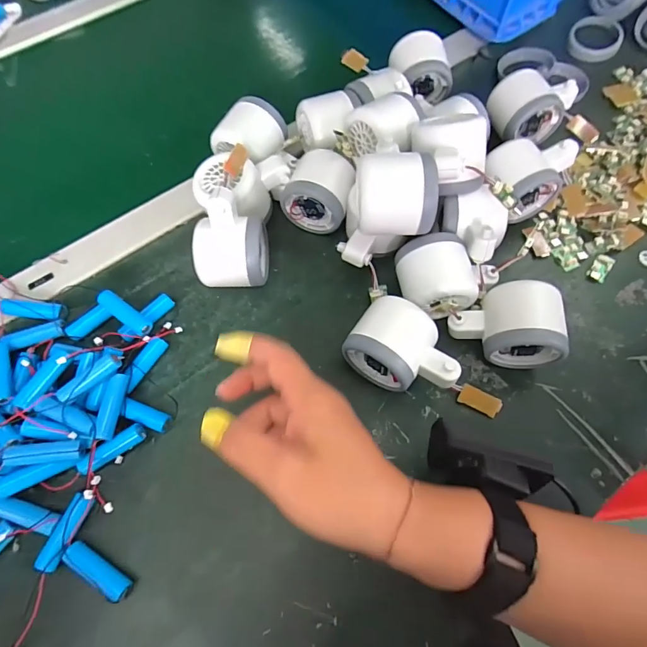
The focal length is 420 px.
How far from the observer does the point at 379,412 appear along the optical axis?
0.336 metres

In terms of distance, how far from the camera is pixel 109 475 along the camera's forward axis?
0.315 m

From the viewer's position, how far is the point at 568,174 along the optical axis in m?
0.406

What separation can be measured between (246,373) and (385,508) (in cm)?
12.0

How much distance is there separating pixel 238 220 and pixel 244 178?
0.142ft

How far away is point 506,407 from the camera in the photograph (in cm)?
33.3

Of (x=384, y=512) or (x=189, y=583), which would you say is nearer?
(x=384, y=512)

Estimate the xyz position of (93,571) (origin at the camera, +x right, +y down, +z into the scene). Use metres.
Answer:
(-0.156, 0.168, 0.282)

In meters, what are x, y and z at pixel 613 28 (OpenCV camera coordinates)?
(0.337, -0.343, 0.484)

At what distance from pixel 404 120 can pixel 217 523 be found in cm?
35.3

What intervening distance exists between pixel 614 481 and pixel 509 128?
325 millimetres

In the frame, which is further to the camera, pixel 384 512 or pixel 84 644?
pixel 84 644

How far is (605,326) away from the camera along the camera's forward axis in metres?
0.353

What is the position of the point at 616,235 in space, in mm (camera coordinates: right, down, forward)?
(269, -81, 383)

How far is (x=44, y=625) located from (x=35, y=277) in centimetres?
27.4

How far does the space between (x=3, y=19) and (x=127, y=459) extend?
0.567 metres

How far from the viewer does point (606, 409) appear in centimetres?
33.0

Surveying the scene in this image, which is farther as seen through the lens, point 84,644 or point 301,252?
point 301,252

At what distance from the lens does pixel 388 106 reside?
353 millimetres

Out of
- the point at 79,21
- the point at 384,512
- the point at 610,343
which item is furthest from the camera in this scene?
the point at 79,21

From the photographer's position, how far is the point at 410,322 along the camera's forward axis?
310 millimetres

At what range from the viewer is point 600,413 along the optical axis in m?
0.329

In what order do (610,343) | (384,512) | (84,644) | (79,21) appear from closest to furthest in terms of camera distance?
(384,512)
(84,644)
(610,343)
(79,21)
